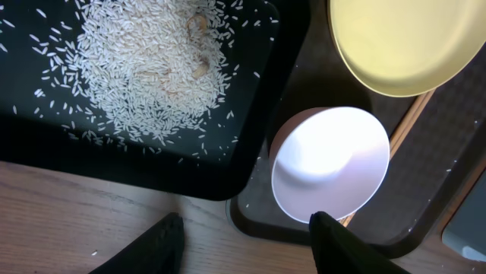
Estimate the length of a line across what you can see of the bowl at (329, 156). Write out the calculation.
True size ≈ 11.3 cm
Edges: (271, 169), (388, 157)
Apparent size = √((388 − 271)² + (169 − 157)²) = 118 px
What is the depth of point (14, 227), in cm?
23.3
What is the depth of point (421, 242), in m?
0.344
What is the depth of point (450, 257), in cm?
40.1
